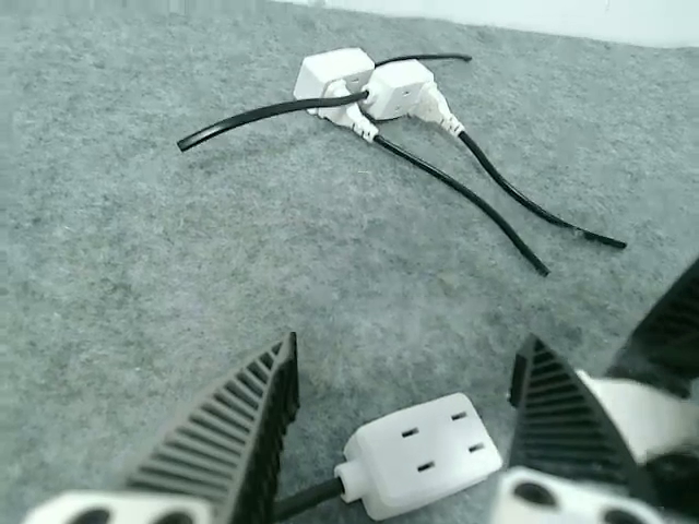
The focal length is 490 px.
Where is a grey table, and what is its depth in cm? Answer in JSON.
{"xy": [165, 218], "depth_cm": 22.8}
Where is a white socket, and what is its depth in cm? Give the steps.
Pixel: (421, 452)
Endpoints: (344, 486), (484, 427)
Span in pixels = sqrt((484 - 344)^2 + (486 - 427)^2) = 152 px
Physical span ≈ 5.6 cm
Distance from the camera = focal length * physical span / span in pixels = 490 * 5.6 / 152 = 18.1 cm
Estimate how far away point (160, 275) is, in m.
0.208
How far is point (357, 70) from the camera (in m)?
0.304
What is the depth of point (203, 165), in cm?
25.7
